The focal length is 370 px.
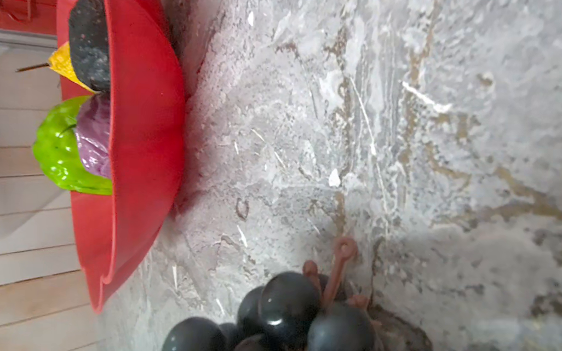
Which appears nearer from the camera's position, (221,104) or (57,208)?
(221,104)

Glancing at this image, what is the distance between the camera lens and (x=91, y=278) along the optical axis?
11.67 inches

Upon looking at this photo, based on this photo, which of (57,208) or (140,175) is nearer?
(140,175)

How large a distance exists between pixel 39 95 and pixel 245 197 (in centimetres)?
83.7

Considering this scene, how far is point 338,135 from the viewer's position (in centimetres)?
12.5

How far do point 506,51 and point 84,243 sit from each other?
0.356 meters

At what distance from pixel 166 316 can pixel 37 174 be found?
643 millimetres

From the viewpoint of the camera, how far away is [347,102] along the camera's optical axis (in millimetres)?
120

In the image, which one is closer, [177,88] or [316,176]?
[316,176]

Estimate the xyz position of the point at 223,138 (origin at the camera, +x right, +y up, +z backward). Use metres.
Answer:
(-0.029, 0.019, -0.204)

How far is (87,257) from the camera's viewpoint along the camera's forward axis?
0.334 m

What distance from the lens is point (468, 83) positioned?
8.3cm

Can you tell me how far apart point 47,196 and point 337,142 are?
846mm

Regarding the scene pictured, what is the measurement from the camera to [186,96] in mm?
247

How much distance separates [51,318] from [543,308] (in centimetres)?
89.2

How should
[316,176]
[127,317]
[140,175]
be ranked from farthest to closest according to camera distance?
1. [127,317]
2. [140,175]
3. [316,176]

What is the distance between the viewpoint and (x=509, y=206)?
0.077 metres

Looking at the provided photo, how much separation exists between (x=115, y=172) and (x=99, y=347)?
1.993ft

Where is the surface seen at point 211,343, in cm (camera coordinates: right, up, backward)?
(-1.8, -4.4, -10.9)

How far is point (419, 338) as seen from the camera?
10.2 cm

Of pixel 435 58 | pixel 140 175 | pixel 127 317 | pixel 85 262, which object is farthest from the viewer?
pixel 127 317

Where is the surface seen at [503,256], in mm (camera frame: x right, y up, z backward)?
(52, -18, -79)

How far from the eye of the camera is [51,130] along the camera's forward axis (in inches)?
11.53
